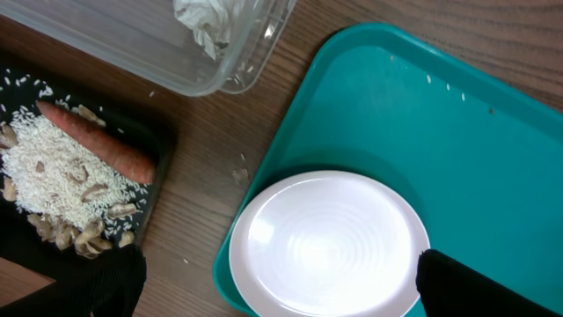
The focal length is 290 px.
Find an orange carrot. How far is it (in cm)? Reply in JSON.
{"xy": [97, 147], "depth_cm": 25.6}
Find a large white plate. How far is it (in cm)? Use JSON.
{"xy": [330, 242], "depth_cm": 28.5}
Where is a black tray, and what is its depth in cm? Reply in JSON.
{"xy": [163, 144], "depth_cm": 25.9}
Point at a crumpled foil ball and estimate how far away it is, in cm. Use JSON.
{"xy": [202, 21], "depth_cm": 19.9}
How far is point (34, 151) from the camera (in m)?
0.283
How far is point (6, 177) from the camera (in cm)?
29.7
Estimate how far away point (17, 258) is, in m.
0.305
